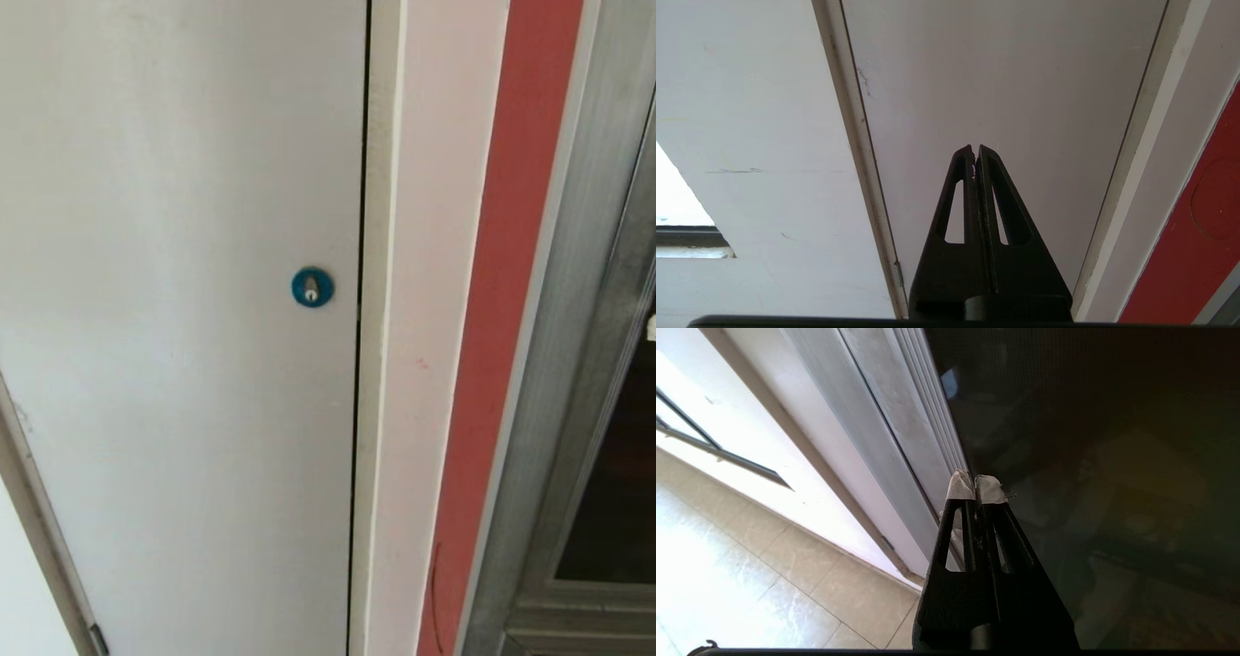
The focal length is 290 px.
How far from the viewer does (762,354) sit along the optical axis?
0.536m

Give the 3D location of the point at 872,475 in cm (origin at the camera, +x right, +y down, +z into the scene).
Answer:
(-18.1, -4.2, 69.5)

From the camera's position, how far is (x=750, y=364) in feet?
1.912

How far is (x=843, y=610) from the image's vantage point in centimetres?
155.1

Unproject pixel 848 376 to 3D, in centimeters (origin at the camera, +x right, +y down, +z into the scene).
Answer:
(-15.1, -17.5, 43.9)

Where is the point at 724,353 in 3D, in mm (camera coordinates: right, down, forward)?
(-436, -272, 565)

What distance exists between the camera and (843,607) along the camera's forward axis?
1.562 meters

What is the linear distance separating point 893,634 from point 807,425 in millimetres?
1111

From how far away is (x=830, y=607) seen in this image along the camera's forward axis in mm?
1573

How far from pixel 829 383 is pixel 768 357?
0.505ft

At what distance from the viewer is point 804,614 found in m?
1.570

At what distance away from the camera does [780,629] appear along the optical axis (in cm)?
153.7

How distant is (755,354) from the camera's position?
54.9cm

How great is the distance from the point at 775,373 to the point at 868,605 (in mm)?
1272

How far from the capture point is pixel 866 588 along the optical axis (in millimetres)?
1593
